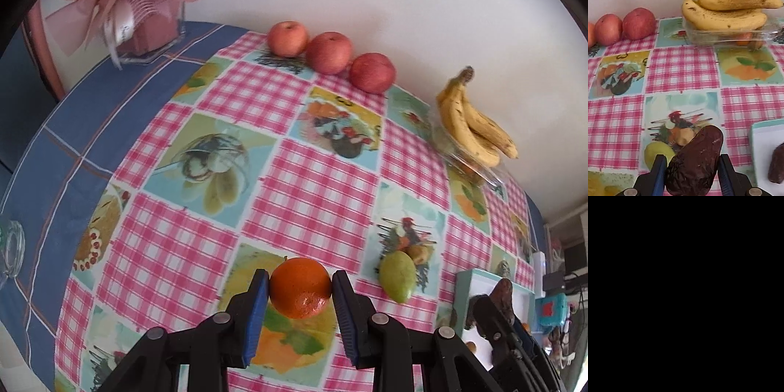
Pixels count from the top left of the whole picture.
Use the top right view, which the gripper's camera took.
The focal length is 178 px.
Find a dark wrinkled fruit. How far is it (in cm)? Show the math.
Position in the image: (695, 164)
Opposite edges: (675, 154), (717, 169)
Span in the image = √((717 − 675)² + (169 − 154)²) = 45 px
Actual span ≈ 2.8 cm
Depth = focal length × actual span / span in the image = 178 × 2.8 / 45 = 11.1 cm
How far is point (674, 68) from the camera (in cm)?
31.0
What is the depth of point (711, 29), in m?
0.282
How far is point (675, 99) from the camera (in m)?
0.278
